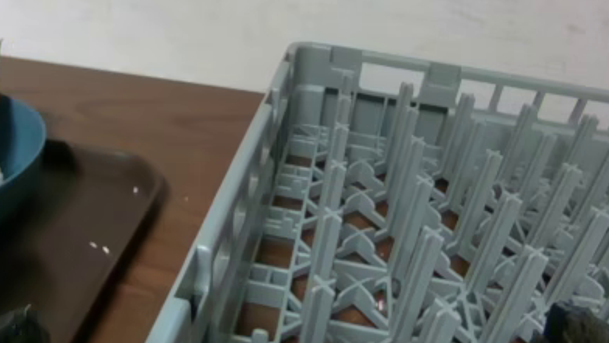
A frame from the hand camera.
Point (36, 31) lies at roughly 589 millimeters from the camera.
The camera sees point (580, 55) at a depth of 580 millimeters.
Point (97, 62) is at a depth of 606 millimeters.
Seen from the camera, point (538, 33) lies at a depth of 569 millimeters.
From where the picture was taken, point (459, 87) is about 522 millimeters away.
From the lens, point (525, 45) is about 577 millimeters away.
